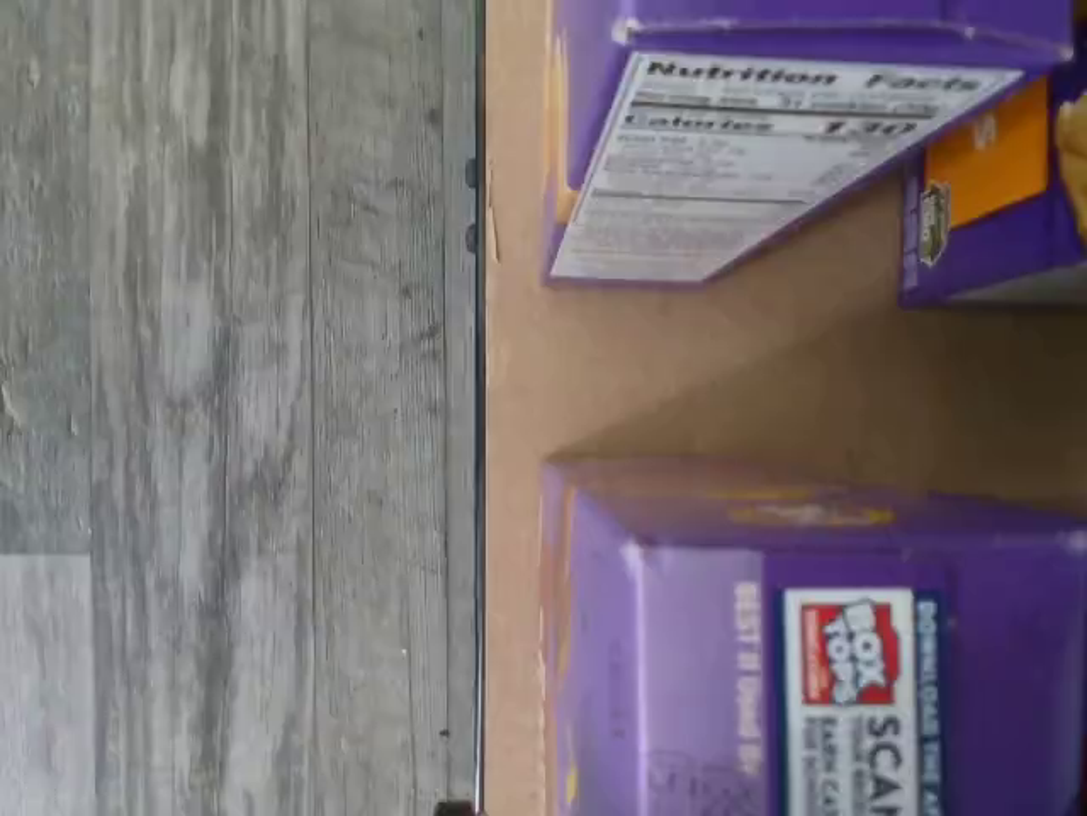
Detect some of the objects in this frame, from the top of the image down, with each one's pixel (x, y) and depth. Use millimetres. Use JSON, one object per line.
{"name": "purple snack box", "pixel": [687, 136], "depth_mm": 134}
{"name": "purple snack box", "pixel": [1031, 250], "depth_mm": 229}
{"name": "brown cardboard box", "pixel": [804, 357], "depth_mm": 304}
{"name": "purple snack box", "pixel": [719, 640], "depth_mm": 100}

